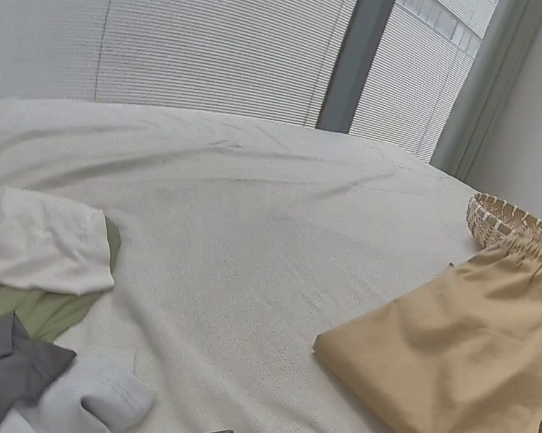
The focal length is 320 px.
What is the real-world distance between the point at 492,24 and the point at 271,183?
172.4 centimetres

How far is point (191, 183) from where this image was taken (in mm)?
516

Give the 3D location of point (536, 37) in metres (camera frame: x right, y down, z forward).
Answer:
(1.515, -1.227, 1.447)

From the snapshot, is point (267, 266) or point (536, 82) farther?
point (536, 82)

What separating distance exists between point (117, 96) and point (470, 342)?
1.245 m

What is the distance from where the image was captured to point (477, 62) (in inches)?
57.45

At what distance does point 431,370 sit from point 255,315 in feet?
0.523

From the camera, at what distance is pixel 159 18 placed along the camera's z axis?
41.76 inches

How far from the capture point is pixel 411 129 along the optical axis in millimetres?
1664

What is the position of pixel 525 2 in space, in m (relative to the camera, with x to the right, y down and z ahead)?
(1.288, -1.312, 1.294)

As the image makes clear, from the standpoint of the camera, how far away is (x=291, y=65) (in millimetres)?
1353

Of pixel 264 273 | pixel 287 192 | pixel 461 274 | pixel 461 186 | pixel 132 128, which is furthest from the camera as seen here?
pixel 461 186

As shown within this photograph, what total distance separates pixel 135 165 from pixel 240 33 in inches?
35.90

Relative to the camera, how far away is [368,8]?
4.182 feet

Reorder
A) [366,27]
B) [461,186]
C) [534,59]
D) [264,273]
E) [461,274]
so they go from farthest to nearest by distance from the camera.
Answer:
[534,59], [366,27], [461,186], [264,273], [461,274]

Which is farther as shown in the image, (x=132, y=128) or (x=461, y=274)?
(x=132, y=128)

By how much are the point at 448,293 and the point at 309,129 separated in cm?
110.3

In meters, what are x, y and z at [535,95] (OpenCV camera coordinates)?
(1.517, -0.832, 1.486)

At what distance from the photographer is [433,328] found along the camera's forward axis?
0.742 feet

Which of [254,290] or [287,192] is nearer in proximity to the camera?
[254,290]

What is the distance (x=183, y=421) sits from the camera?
0.186 m

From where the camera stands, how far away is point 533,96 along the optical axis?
1497 mm

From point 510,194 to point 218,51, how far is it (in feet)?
5.791
